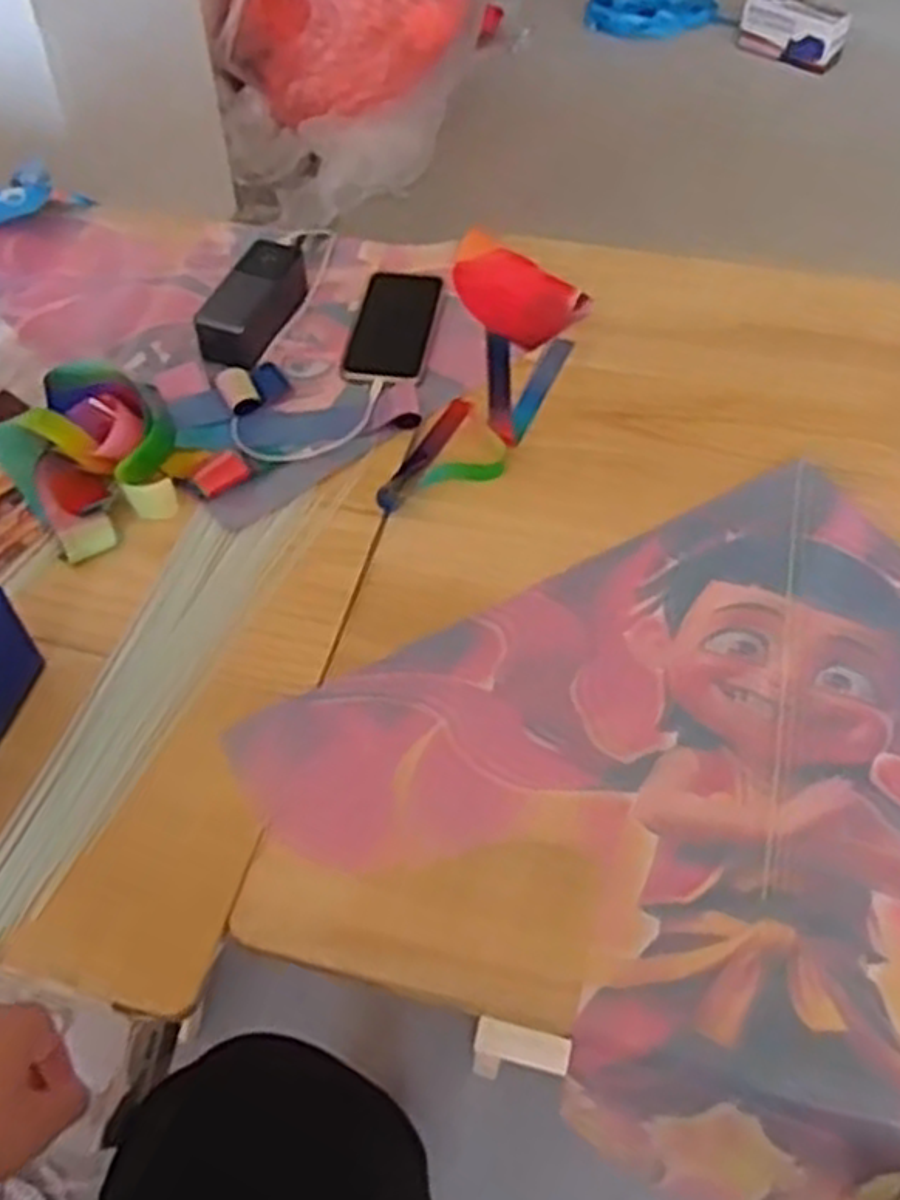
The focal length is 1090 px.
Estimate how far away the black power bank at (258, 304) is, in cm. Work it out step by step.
Edge pixels: (297, 244), (208, 364)
Physical size across the line of sight ≈ 14.1 cm
Size in the image = √((297 − 208)² + (364 − 244)²) = 149 px
Depth = focal length × physical size / size in the image = 1090 × 14.1 / 149 = 103.1 cm
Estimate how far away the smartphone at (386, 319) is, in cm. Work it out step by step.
Edge pixels: (408, 274), (380, 380)
Physical size across the line of sight ≈ 10.2 cm
Size in the image = √((408 − 380)² + (380 − 274)²) = 110 px
Depth = focal length × physical size / size in the image = 1090 × 10.2 / 110 = 101.1 cm
